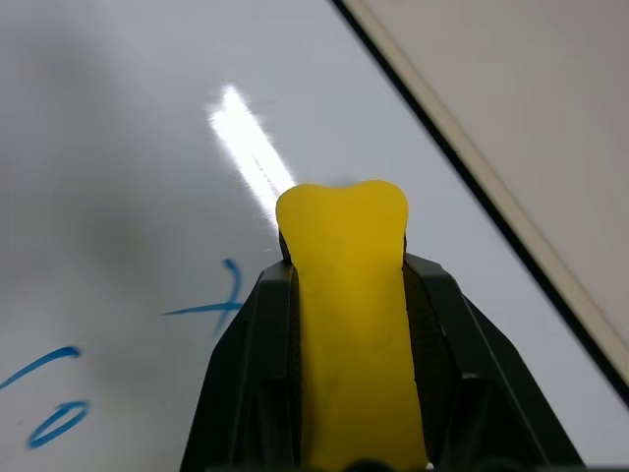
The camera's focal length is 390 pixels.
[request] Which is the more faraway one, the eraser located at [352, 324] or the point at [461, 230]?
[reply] I think the point at [461, 230].
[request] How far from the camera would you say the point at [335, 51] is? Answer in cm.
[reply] Estimated at 14.5 cm.
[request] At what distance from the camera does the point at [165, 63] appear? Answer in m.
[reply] That's 0.143 m.
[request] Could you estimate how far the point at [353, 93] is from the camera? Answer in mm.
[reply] About 141 mm.
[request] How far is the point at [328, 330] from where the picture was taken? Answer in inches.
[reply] Maybe 3.4 in.
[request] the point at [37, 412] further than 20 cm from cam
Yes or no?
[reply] no
